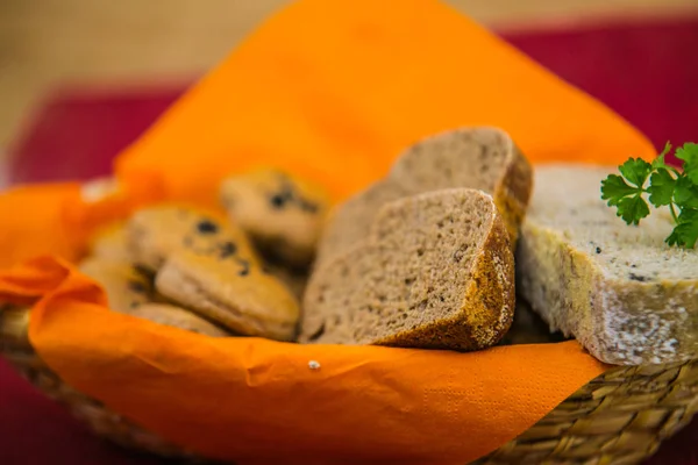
Prompt: Camera distance of the green herb leaf near column 659, row 192 in millimetres? Digits only.
Response: 432

Prompt: So how far away from us is the bread slice near column 434, row 173 in this picture in millimetres? Digits only.
Response: 527

Prompt: How far from the green herb leaf near column 659, row 192 is the bread with seeds near column 419, row 277 in millimetres? Digits only.
Response: 101

Prompt: From this vantage point, how far off is the spot at pixel column 297, row 310 in millimetres? Digits only.
Response: 513

